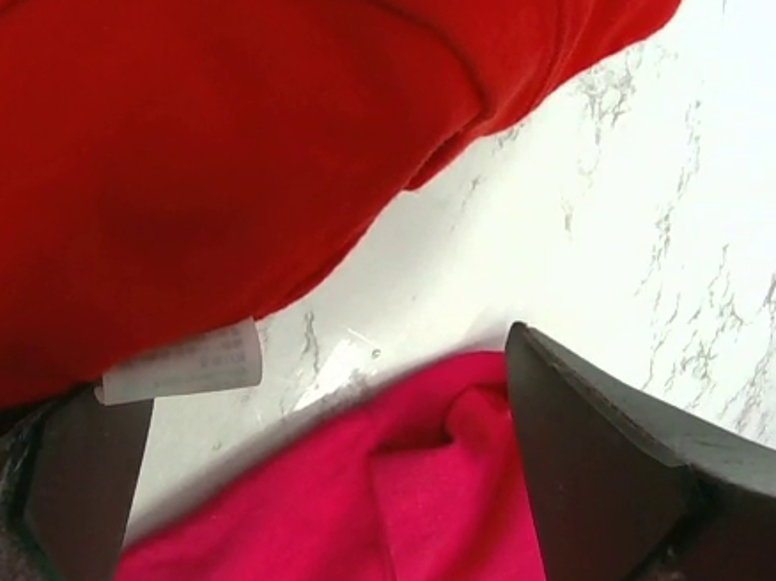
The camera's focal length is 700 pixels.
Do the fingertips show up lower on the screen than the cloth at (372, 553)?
No.

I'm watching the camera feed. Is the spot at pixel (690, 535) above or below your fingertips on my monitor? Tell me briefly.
The spot at pixel (690, 535) appears below the fingertips in the picture.

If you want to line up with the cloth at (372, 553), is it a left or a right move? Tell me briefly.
For alignment with the cloth at (372, 553), the direction of travel is right.

